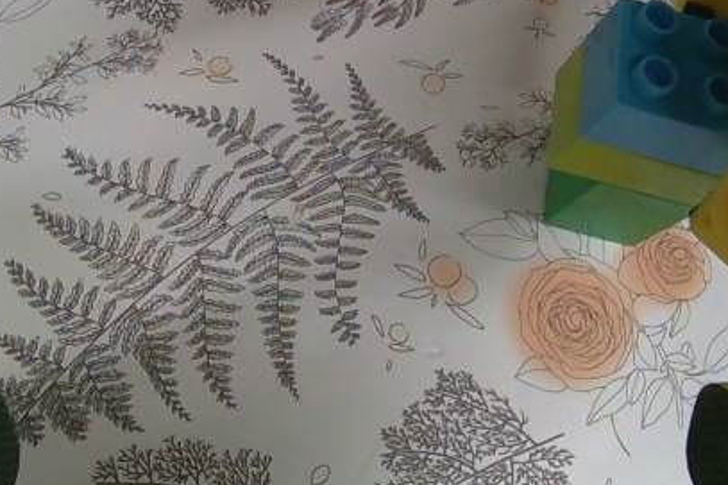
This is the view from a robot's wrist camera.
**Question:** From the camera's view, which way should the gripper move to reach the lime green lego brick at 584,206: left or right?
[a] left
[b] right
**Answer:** b

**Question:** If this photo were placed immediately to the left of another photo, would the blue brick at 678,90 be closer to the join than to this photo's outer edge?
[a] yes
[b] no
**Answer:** a

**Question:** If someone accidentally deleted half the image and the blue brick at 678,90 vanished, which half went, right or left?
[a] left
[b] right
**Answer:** b

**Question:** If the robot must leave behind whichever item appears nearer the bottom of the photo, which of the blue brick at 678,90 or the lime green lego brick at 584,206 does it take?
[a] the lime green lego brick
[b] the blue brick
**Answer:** b

